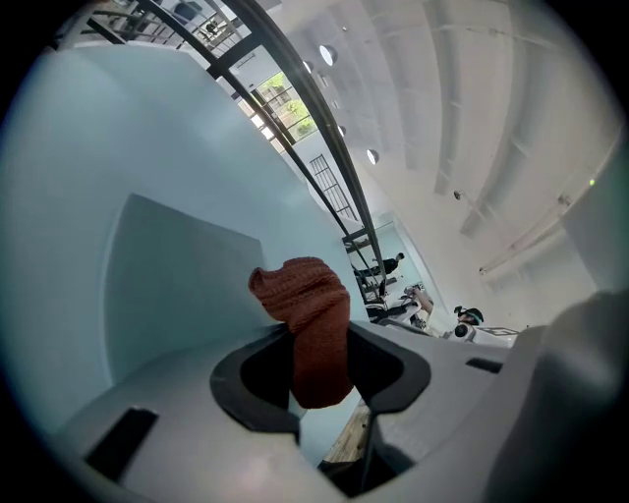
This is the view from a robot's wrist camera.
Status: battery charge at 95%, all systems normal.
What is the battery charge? It's at 95%.
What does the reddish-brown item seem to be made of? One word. Fabric
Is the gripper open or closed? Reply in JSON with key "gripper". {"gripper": "closed"}
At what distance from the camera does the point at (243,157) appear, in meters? 0.26 meters
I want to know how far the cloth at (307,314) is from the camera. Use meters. 0.08 meters
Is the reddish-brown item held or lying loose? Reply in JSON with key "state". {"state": "held"}
